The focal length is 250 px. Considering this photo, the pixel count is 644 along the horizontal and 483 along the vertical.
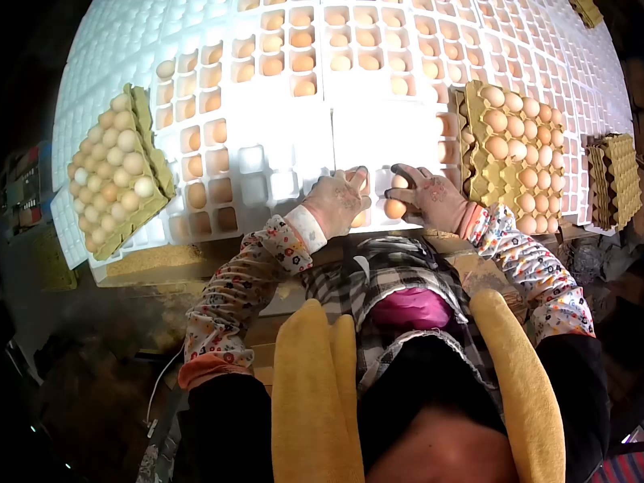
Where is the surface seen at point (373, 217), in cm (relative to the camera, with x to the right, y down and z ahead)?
(9.4, -4.5, 44.6)

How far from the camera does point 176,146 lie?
40.1cm

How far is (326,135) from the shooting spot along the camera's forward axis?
0.42 meters

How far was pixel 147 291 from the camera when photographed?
50.31 inches

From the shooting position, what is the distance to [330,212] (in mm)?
330

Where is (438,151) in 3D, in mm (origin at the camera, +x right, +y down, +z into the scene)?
(220, -177, 415)

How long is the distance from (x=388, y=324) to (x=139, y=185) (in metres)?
0.45

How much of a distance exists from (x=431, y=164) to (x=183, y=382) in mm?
511

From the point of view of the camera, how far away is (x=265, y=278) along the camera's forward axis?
0.29 metres

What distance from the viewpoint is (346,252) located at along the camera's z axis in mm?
465

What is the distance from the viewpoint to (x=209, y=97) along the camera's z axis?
15.40 inches

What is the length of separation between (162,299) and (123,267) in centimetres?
82.3

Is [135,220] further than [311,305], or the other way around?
[135,220]

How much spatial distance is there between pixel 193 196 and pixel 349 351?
0.40m

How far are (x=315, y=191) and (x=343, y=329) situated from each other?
196 millimetres

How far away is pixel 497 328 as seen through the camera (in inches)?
7.28

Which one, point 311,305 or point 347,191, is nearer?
point 311,305

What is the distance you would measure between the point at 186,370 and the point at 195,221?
0.31m

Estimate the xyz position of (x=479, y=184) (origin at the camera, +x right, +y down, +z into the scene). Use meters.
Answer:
(0.271, -0.102, 0.358)

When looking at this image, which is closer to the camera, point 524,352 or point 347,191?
point 524,352

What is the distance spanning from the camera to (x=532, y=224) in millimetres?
365
